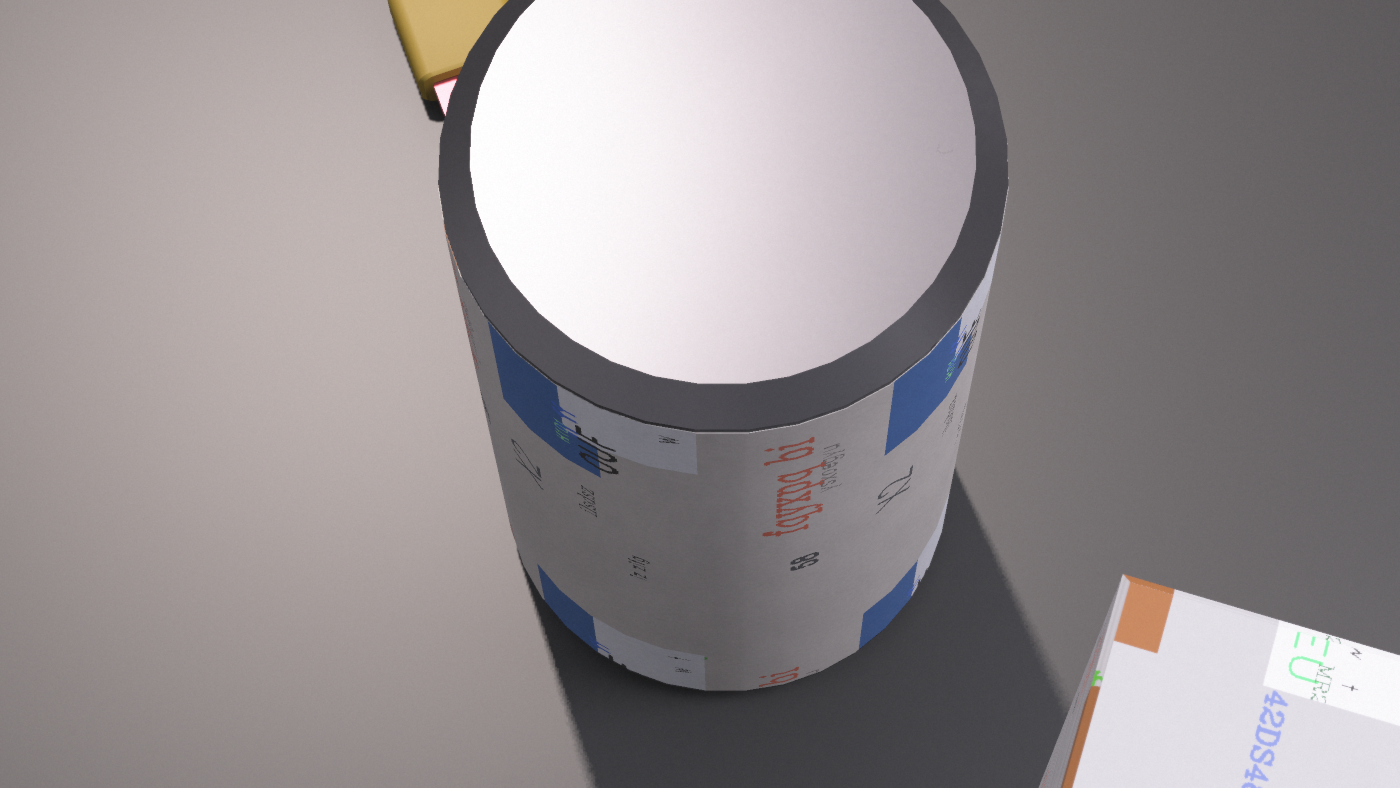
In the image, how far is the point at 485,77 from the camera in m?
0.36

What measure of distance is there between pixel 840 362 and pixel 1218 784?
0.290 ft

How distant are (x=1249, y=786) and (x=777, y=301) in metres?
0.10

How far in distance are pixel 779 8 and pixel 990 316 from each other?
0.417ft

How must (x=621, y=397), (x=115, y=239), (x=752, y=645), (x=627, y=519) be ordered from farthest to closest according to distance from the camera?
(x=115, y=239), (x=752, y=645), (x=627, y=519), (x=621, y=397)

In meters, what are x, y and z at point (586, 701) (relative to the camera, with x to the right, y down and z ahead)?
(-0.017, 0.045, 0.461)

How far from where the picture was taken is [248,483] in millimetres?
473

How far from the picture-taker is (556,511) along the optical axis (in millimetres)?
404

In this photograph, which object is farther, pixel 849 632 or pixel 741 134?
pixel 849 632

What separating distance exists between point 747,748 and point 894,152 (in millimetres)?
129

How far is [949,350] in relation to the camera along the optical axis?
362 millimetres

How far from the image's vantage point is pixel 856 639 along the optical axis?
17.76 inches

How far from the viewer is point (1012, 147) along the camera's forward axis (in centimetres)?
49.1

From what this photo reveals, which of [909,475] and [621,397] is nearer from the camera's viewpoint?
[621,397]

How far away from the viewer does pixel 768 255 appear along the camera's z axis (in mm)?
353

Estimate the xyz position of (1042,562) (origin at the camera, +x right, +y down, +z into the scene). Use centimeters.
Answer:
(5.1, 2.5, 46.7)

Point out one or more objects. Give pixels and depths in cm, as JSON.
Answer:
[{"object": "can", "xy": [724, 312], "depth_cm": 35.1}]

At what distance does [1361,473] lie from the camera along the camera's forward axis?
472mm
